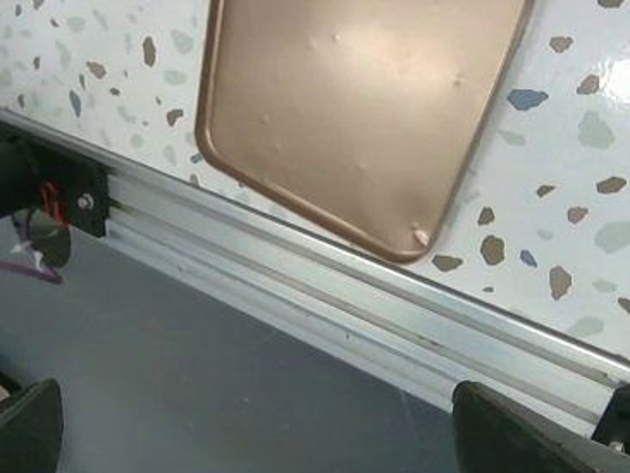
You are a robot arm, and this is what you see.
From the viewpoint of this photo, point (167, 293) is 58.1 centimetres away.
Between point (393, 135) and point (269, 348), the more distant from the lens is point (269, 348).
The camera sees point (493, 241) at a depth of 40.3 centimetres.
